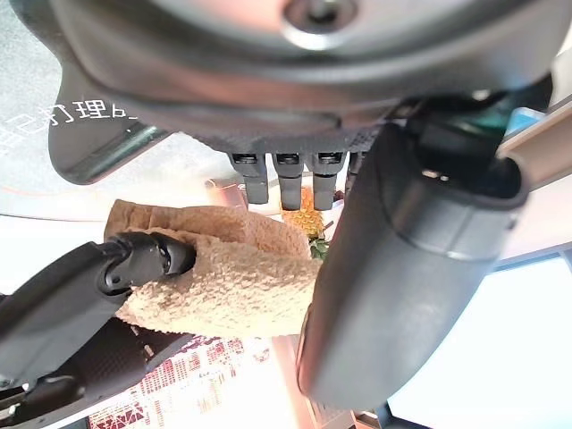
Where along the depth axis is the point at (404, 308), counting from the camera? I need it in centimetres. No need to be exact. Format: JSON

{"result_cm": 6}

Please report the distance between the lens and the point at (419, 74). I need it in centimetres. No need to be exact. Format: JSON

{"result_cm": 5}

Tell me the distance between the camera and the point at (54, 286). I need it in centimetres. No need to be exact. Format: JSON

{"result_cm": 13}

